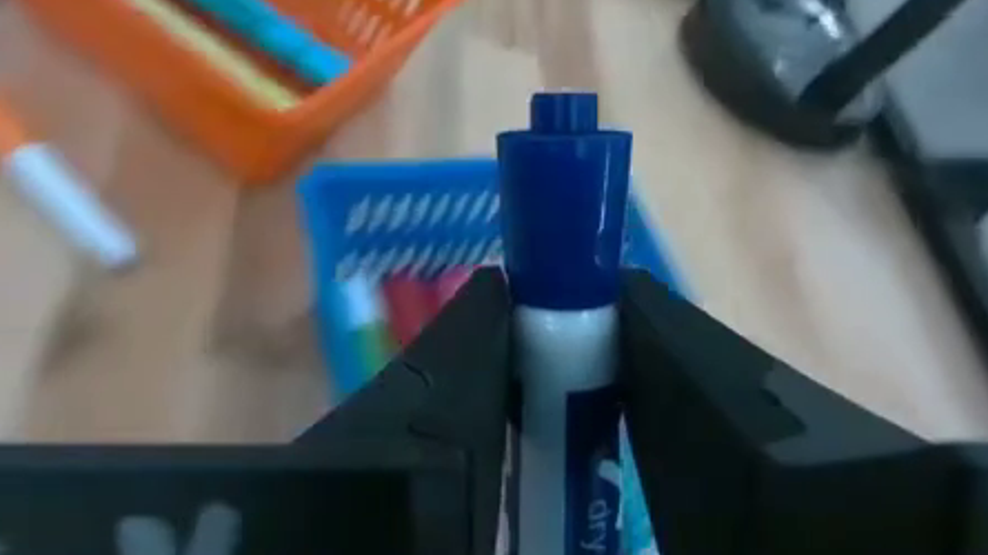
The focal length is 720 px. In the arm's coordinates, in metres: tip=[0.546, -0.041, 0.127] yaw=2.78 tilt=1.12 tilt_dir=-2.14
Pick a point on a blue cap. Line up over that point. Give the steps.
Blue cap: at (562, 200)
Spot straight below the gripper: (565, 294)
Error right in the image ≈ -0.012 m
Error up in the image ≈ -0.002 m
Image right, in the arm's axes = (cos(yaw), sin(yaw)) = (cos(2.78), sin(2.78)) = (-0.935, 0.354)
Image up, in the arm's axes = (-sin(yaw), cos(yaw)) = (-0.354, -0.935)
Move = error right × image right + error up × image up = -0.012 × (-0.935, 0.354) + (-0.002) × (-0.354, -0.935) = (0.012, -0.002) m
Goal = tip + move = (0.546, -0.041) + (0.012, -0.002) = (0.558, -0.043) m
Length of the move = √(0.012² + (-0.002)²) = 0.012 m
Lined up already (within 0.02 m)? 0.012 < 0.02, so yes
